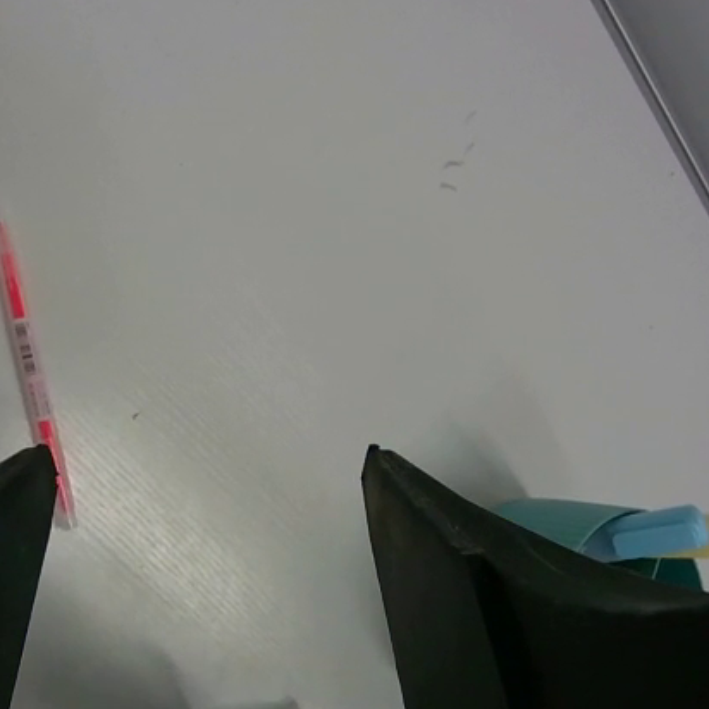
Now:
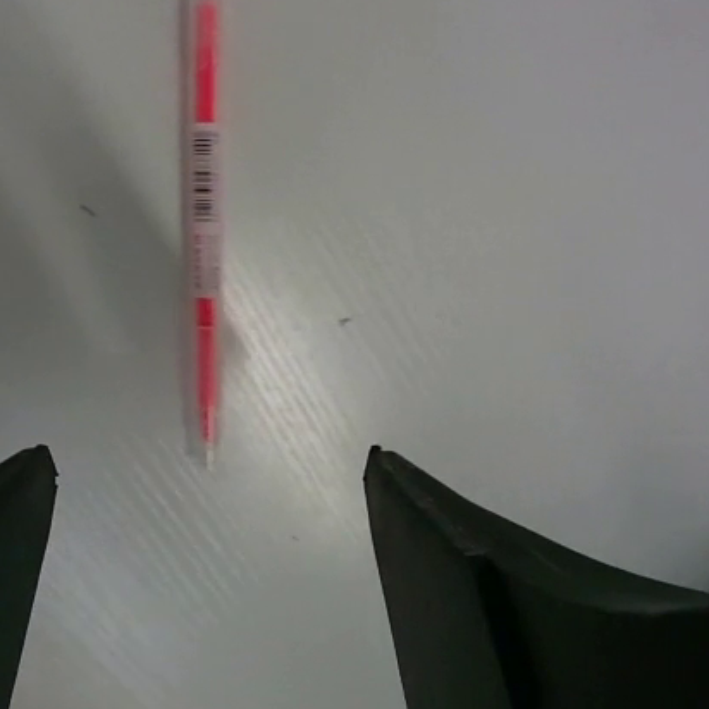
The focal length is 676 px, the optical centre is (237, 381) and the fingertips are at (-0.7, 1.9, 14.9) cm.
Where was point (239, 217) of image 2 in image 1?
[53, 368]
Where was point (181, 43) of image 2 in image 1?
out of view
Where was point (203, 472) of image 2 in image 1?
[69, 532]
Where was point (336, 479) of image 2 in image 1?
[159, 519]
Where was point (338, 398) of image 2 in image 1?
[146, 466]
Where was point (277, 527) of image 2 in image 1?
[128, 561]
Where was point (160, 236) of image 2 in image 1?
[6, 393]
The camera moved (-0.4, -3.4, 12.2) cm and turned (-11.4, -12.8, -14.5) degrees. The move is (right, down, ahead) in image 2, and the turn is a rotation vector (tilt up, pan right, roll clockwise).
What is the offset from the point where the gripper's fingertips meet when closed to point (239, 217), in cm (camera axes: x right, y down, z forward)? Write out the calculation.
In image 1: (53, 368)
Lens distortion: small
Without the rotation = (53, 368) rotated by (11.4, 12.8, 14.5) degrees = (230, 208)
Disparity in x = 230 - 239 = -9 px, too small to triangulate
Depth by eye ≈ 19.7 cm
Right of the camera = (x - centre x) × depth / focal length = (239 - 237) × 19.7 / 676 = 0.1 cm
Down from the camera = (y - centre y) × depth / focal length = (217 - 381) × 19.7 / 676 = -4.8 cm
Offset = (right, down, depth) - fingertips = (0.1, -4.8, 19.7) - (-0.7, 1.9, 14.9) = (0.8, -6.7, 4.8) cm
Between the fingers? no
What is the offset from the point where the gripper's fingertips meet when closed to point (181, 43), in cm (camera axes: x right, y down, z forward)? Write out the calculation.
In image 1: out of view, so can't triangulate
Depth by eye ≈ 18.2 cm
Right of the camera = (x - centre x) × depth / focal length = (181 - 237) × 18.2 / 676 = -1.5 cm
Down from the camera = (y - centre y) × depth / focal length = (43 - 381) × 18.2 / 676 = -9.1 cm
Offset = (right, down, depth) - fingertips = (-1.5, -9.1, 18.2) - (-0.7, 1.9, 14.9) = (-0.8, -11.0, 3.3) cm
Between the fingers? no
